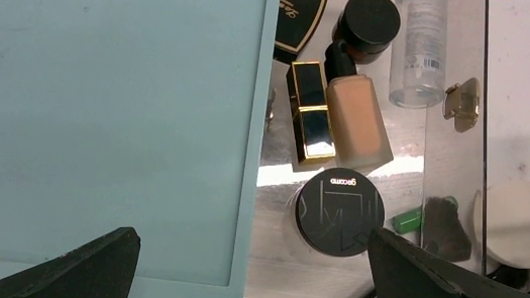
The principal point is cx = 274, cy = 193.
Operator: Position of the round black compact w.r.t. the fingertips, camera axes x right, y down, z forward, in cm.
Robot: (5.1, -0.4, 12.2)
